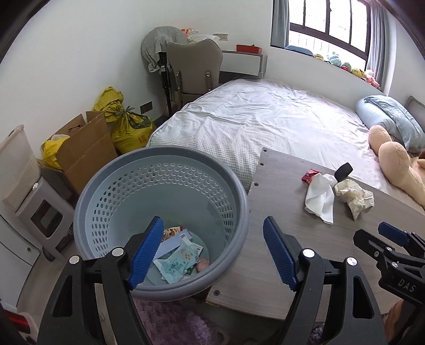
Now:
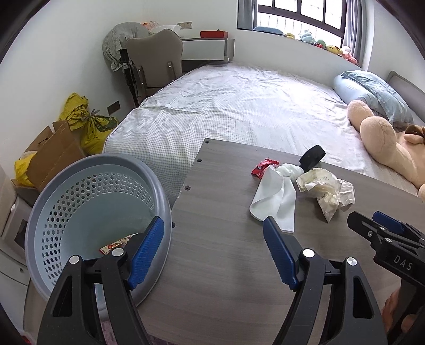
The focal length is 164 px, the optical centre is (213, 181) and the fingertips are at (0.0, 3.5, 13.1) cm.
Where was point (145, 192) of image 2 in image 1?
[213, 185]
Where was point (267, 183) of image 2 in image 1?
[316, 186]
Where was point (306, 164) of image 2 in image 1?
[338, 177]
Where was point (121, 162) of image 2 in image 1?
[192, 154]
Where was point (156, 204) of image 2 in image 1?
[235, 194]
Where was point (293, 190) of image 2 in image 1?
[332, 193]
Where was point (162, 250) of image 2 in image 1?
[243, 230]
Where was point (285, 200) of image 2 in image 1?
[327, 200]
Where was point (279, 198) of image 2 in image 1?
[323, 198]
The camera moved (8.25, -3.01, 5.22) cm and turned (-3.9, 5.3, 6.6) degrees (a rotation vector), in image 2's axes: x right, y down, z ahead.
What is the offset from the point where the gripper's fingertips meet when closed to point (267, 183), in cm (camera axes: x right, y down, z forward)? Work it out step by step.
In image 1: (316, 186)
Lens distortion: too large to triangulate
Estimated depth ≈ 20.6 cm
Right of the camera ≈ 7.1 cm
Down from the camera ≈ 0.3 cm
Offset = (right, down, depth) − fingertips = (7.1, 0.3, 20.6) − (0.0, 3.5, 13.1) = (7.1, -3.2, 7.5) cm
Between the fingers? no
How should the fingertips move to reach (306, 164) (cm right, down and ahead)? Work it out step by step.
In image 1: (338, 177)
Lens distortion: too large to triangulate
Estimated depth ≈ 23.6 cm
Right of the camera ≈ 15.2 cm
Down from the camera ≈ -2.7 cm
Offset = (right, down, depth) − fingertips = (15.2, -2.7, 23.6) − (0.0, 3.5, 13.1) = (15.2, -6.2, 10.5) cm
Between the fingers? no
